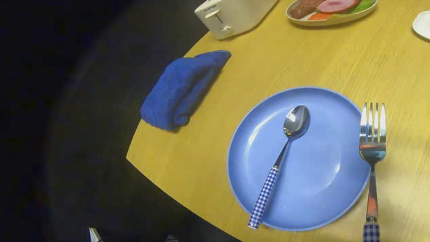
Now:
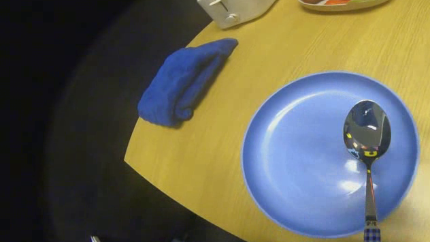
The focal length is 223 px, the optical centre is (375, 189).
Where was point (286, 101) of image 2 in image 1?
[268, 112]
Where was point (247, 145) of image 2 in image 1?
[233, 150]
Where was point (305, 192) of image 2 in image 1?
[277, 193]
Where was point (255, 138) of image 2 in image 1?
[240, 143]
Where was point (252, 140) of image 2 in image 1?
[237, 146]
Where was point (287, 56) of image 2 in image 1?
[272, 71]
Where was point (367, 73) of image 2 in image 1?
[338, 87]
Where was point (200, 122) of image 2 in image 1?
[195, 128]
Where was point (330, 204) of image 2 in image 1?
[297, 204]
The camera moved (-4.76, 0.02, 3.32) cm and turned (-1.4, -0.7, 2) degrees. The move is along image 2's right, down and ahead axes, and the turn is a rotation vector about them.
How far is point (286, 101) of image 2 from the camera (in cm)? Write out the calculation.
Same point in image 1: (268, 112)
Lens distortion: too large to triangulate
Estimated depth: about 24.6 cm
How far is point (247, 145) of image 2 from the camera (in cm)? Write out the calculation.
Same point in image 1: (233, 150)
Lens distortion: too large to triangulate
Estimated depth: about 23.2 cm
